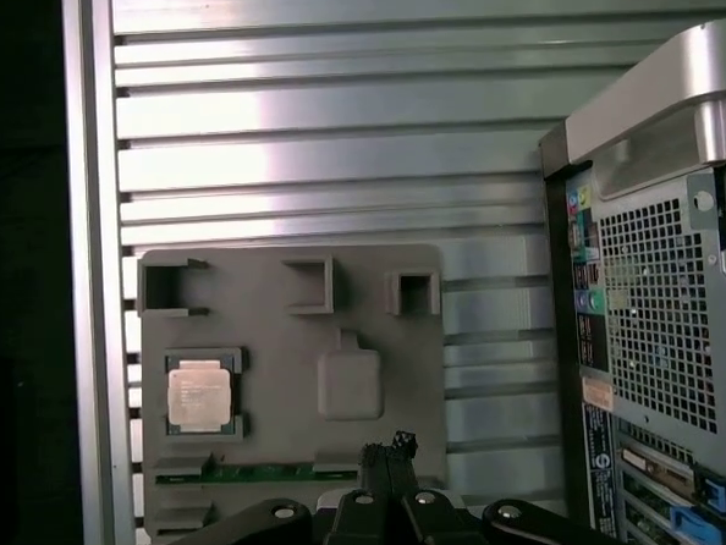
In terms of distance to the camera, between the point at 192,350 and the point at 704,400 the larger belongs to the point at 192,350.
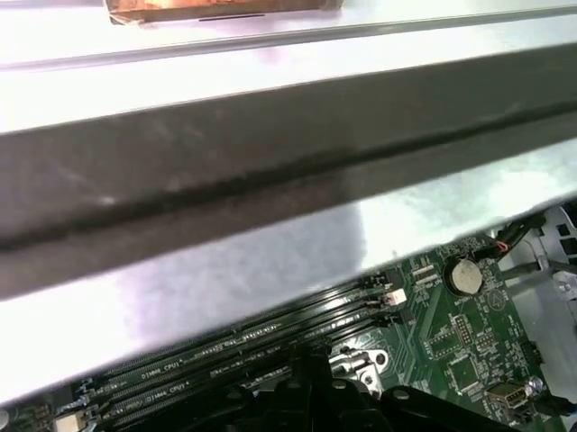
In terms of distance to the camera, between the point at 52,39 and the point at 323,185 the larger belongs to the point at 52,39.
